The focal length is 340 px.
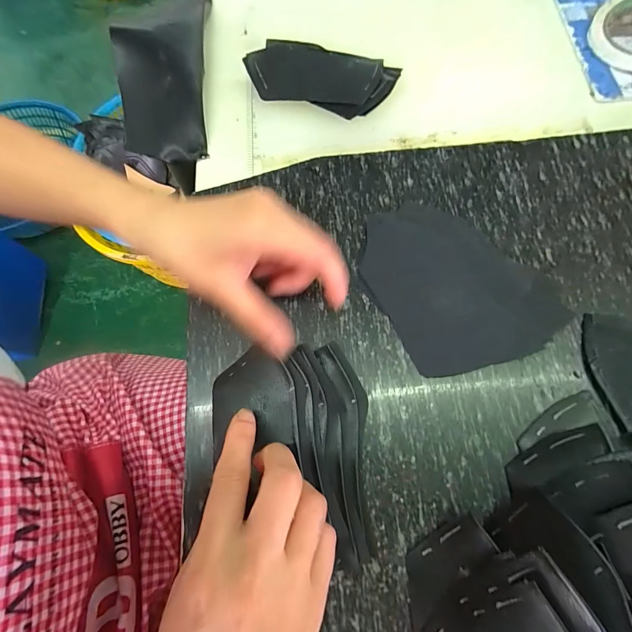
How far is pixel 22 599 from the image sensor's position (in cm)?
17.9

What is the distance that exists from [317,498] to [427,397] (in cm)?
10.5

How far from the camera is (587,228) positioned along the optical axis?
274 millimetres

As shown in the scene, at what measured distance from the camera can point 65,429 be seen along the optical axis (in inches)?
12.97

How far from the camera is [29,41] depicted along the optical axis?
1553mm

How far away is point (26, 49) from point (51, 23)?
0.556 feet

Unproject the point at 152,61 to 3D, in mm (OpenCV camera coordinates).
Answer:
(-151, -236, 316)

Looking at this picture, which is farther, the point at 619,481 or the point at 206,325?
the point at 206,325

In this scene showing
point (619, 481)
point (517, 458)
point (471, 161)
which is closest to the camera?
point (619, 481)

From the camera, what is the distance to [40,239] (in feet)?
3.909

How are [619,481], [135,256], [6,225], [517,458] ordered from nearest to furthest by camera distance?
1. [619,481]
2. [517,458]
3. [135,256]
4. [6,225]

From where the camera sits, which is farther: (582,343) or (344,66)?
(344,66)

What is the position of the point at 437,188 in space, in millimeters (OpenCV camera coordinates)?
(103, -108, 290)

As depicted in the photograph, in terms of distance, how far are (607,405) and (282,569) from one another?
23.1 cm

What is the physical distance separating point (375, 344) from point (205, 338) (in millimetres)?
125

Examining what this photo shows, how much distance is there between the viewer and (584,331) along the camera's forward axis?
0.246 m

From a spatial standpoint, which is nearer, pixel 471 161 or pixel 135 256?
pixel 471 161

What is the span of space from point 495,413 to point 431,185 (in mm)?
189

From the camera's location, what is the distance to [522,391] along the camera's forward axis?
0.235 meters

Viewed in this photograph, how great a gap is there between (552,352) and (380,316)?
0.123m

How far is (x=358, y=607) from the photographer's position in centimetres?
19.8

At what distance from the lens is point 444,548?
0.661 feet

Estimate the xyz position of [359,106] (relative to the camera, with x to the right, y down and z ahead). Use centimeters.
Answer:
(4.0, -19.0, 30.9)
